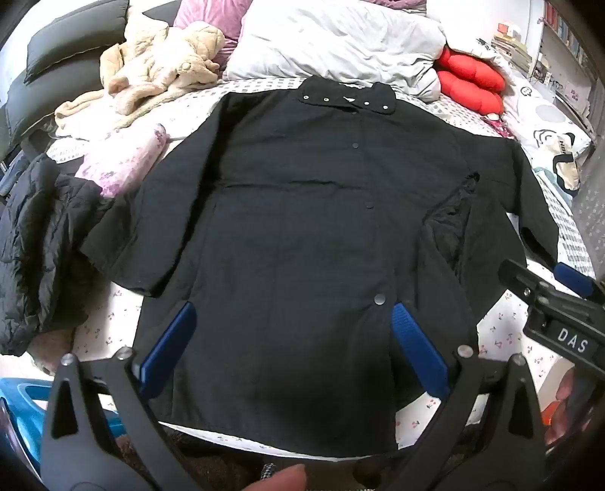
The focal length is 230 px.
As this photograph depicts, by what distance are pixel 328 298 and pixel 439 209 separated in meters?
0.231

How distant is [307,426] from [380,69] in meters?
0.822

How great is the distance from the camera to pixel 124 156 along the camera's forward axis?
0.353m

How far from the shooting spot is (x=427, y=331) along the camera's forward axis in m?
0.080

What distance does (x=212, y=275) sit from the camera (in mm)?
282

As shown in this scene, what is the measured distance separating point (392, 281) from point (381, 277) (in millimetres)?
16

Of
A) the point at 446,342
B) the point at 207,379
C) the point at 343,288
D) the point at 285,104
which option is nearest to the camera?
the point at 446,342

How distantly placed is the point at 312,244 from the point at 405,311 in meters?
0.216

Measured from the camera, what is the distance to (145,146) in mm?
372

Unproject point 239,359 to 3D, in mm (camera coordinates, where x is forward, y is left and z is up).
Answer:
(223, 60, -126)

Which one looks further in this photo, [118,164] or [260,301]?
[118,164]

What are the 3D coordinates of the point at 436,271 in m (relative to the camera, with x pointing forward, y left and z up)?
(0.245, -0.172, -0.035)

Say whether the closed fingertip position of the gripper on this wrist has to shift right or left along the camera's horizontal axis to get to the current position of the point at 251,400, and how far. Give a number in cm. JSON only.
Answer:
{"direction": "left", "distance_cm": 4.4}

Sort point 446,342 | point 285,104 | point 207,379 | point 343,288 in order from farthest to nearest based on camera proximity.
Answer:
point 285,104 → point 343,288 → point 207,379 → point 446,342

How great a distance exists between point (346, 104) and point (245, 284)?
44.8 cm

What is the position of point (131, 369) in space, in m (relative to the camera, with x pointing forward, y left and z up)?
(0.060, 0.060, -0.046)

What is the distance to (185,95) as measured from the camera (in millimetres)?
519

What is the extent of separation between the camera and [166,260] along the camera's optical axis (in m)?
0.282

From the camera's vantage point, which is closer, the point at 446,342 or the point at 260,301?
the point at 446,342

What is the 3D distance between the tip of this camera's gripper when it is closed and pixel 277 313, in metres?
0.134

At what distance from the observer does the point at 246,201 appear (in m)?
0.346

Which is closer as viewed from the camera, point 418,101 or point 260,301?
point 260,301

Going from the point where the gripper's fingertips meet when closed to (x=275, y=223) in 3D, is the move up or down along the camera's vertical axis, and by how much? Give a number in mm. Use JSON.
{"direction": "up", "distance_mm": 62}

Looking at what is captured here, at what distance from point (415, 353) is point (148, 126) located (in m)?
0.636

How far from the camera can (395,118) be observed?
0.423m

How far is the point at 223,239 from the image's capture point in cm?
31.2

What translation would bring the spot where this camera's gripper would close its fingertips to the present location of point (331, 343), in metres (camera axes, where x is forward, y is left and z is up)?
(0.103, -0.040, -0.074)
